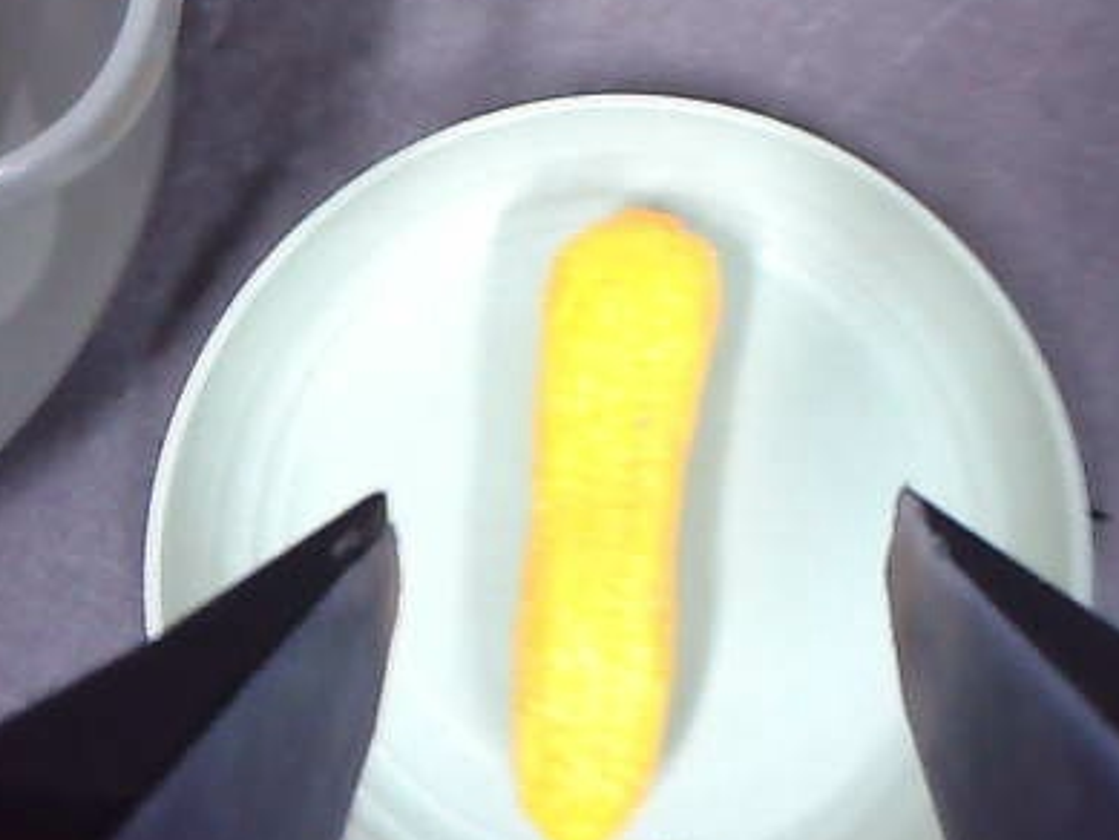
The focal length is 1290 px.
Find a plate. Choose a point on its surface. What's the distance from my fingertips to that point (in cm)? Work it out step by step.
Where the fingertips would meet: pixel (646, 525), depth ≈ 13.4 cm
Plate: pixel (366, 366), depth ≈ 30.3 cm
Ahead = object depth − fingertip depth = 30.3 − 13.4 = 16.9 cm
Right of the fingertips ≈ -6.6 cm
Down from the fingertips ≈ -0.4 cm
Distance = √(ahead² + right² + down²) = √(16.9² + (-6.6)² + (-0.4)²) = 18.1 cm
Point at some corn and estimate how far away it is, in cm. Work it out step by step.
Pixel: (634, 286)
Edges: (534, 522), (677, 540)
Size in the image = √((677 − 534)² + (540 − 522)²) = 144 px
True size ≈ 3.0 cm
Depth = focal length × true size / size in the image = 1290 × 3.0 / 144 = 26.9 cm
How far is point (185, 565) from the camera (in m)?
0.280
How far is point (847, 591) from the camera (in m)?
0.299
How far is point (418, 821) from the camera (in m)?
0.286
